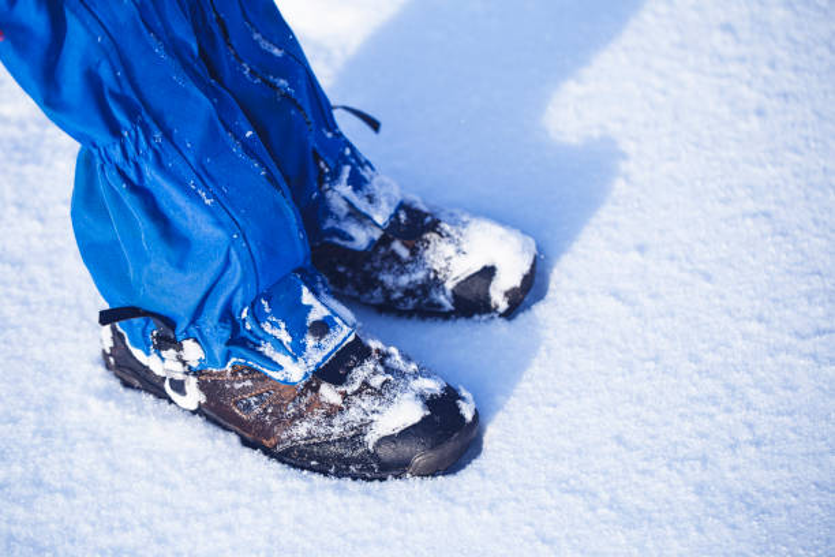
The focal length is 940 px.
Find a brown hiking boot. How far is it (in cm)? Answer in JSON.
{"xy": [321, 410], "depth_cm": 71.7}
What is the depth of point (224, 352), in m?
0.664
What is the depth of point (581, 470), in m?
0.732
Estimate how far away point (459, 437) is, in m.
0.720
